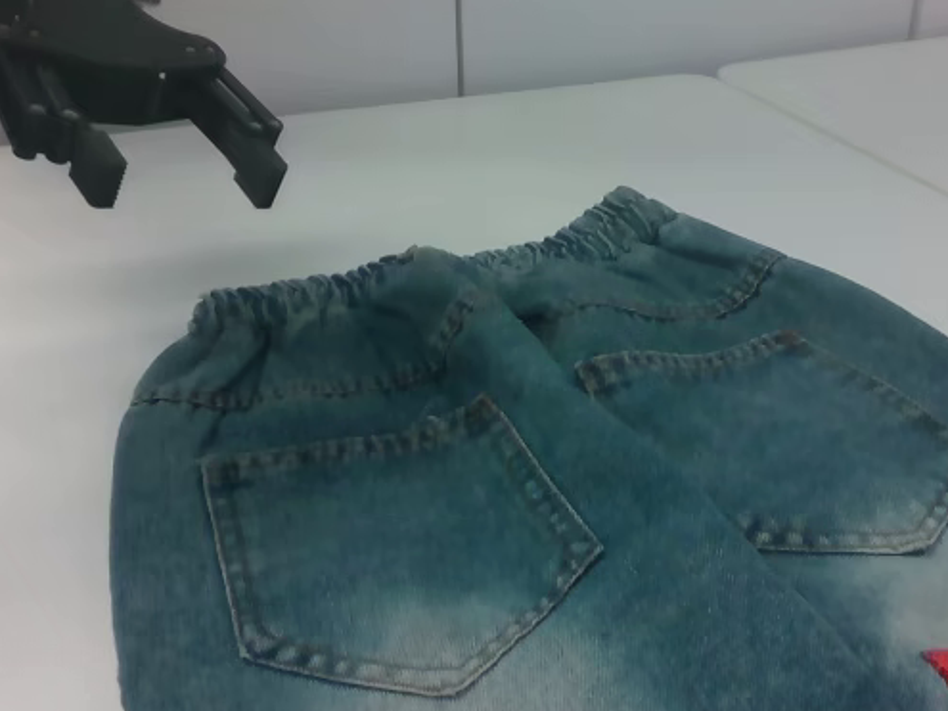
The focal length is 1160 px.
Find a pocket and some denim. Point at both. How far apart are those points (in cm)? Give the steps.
Pocket: at (391, 560), depth ≈ 37.9 cm
Denim: at (596, 522), depth ≈ 38.1 cm
Gap in the image plane ≈ 6.8 cm
Depth gap = 38.1 - 37.9 = 0.2 cm
Distance = √(gap in the image plane² + depth gap²) = √(6.8² + 0.2²) = 6.8 cm
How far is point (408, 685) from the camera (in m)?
0.332
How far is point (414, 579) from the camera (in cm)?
37.1
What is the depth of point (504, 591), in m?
0.363
